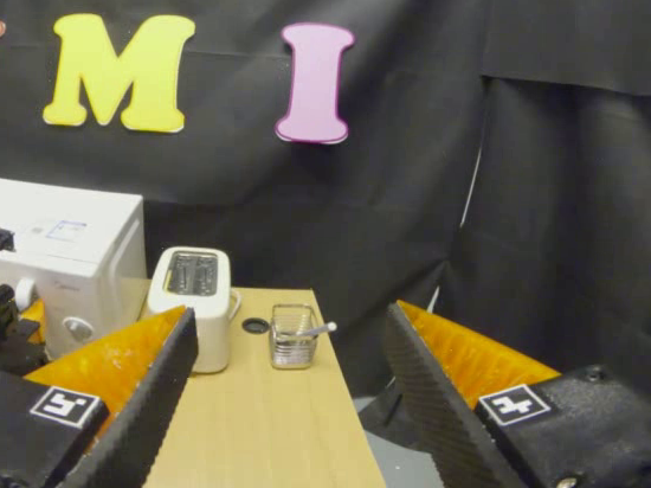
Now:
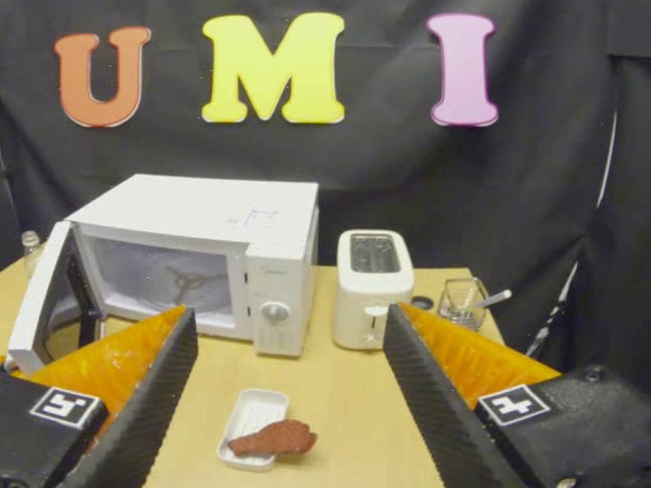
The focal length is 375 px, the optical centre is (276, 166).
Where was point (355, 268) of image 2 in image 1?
[170, 288]
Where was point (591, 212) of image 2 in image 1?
[451, 239]
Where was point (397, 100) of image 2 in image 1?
[241, 111]
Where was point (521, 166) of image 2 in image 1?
[372, 185]
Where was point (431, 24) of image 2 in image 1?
[286, 33]
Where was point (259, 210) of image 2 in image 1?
[68, 221]
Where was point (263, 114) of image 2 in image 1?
[102, 119]
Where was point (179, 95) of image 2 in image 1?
[24, 94]
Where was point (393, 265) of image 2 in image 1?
[211, 287]
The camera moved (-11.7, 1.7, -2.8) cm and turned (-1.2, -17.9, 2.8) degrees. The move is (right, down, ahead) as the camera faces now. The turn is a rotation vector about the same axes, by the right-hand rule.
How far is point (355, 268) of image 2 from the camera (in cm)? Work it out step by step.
Same point in image 1: (170, 288)
Lens distortion: too large to triangulate
Depth by eye: about 57.9 cm
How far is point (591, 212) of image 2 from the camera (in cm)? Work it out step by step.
Same point in image 1: (451, 239)
Lens distortion: too large to triangulate
Depth by eye: about 75.4 cm
